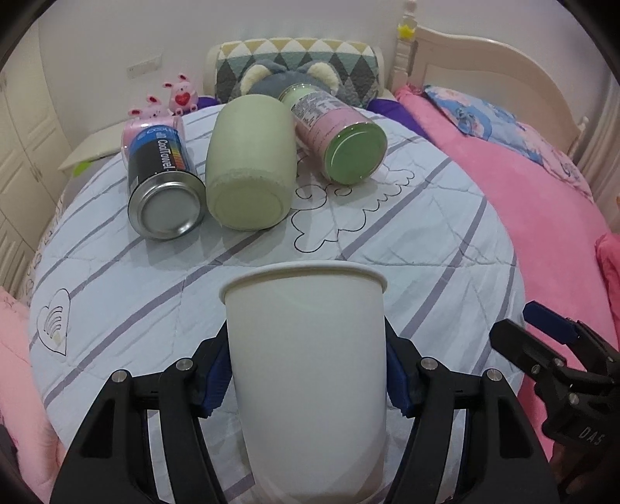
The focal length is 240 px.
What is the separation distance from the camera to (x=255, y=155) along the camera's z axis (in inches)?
5.62

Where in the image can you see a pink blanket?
(543, 202)

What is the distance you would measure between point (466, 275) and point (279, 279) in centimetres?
15.9

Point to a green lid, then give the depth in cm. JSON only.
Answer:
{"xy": [341, 136], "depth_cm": 16.6}

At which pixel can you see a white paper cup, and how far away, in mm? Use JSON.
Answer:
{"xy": [306, 372], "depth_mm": 64}

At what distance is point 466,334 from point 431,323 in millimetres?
30

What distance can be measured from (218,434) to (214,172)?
160mm

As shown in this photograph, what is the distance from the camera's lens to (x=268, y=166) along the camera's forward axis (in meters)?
0.143

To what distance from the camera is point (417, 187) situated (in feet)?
0.707

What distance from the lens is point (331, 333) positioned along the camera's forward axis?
2.67 inches

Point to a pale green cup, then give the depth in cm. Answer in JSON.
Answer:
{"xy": [250, 163], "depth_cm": 13.9}

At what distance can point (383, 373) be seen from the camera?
0.251 ft

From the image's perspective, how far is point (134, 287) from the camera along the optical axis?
145mm

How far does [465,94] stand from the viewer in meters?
0.780

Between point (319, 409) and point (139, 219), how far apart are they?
161 mm

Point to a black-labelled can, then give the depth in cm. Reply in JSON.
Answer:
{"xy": [163, 182], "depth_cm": 13.4}

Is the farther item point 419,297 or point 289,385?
point 419,297

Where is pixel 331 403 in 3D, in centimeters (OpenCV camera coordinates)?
(0.8, 4.6, 6.3)

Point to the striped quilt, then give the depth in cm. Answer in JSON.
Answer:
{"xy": [407, 248], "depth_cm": 17.1}

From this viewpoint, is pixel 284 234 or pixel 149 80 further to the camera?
pixel 149 80

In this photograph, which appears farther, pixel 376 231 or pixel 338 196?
pixel 338 196

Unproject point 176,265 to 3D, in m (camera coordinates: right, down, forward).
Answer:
(-0.095, 0.008, 0.159)

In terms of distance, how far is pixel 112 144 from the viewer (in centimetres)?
80.8
